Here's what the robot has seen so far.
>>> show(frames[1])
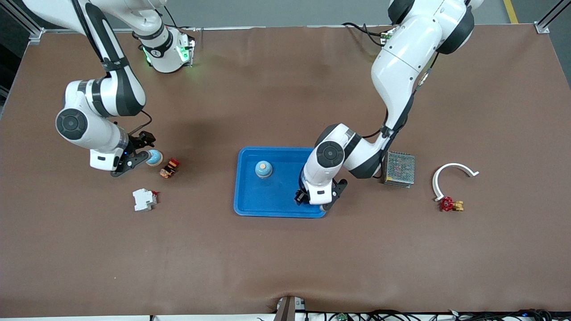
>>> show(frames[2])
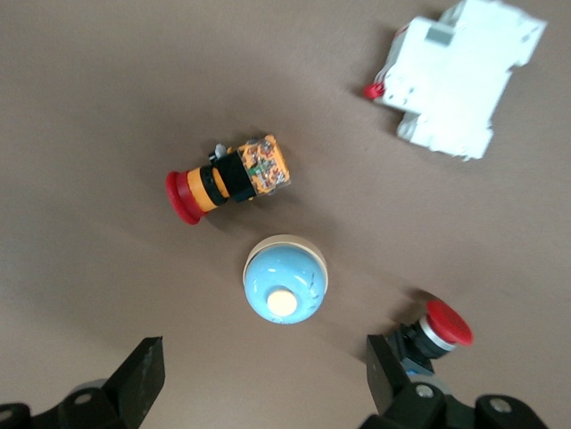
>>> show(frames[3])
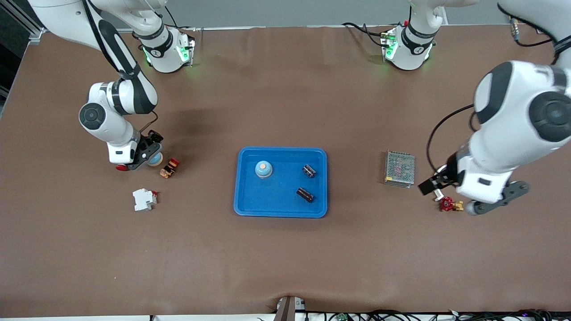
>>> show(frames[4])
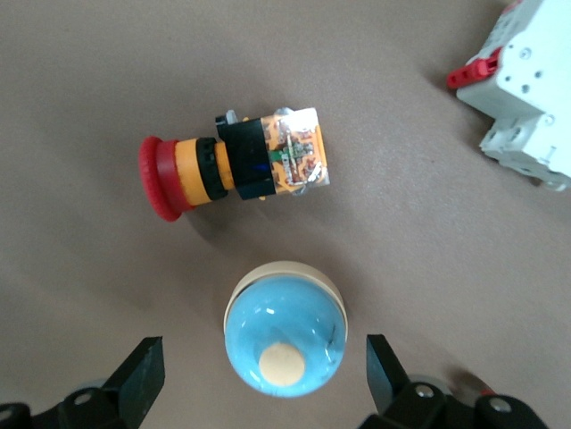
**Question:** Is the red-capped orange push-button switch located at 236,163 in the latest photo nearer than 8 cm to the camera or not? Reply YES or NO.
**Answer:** NO

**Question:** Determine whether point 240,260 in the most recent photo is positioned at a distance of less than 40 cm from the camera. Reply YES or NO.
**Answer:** YES

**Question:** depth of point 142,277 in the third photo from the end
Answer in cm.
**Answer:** It's 28 cm away.

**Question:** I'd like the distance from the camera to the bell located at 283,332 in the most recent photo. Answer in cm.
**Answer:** Estimated at 15 cm.

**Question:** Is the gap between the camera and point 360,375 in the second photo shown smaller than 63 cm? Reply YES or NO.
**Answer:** YES

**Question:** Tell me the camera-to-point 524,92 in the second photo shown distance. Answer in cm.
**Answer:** Somewhere near 22 cm.

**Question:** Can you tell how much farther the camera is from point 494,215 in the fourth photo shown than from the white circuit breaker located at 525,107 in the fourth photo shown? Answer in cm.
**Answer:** Roughly 4 cm.

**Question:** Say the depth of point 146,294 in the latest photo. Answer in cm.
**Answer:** 19 cm or so.

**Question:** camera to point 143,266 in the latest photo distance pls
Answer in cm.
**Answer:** Roughly 18 cm.

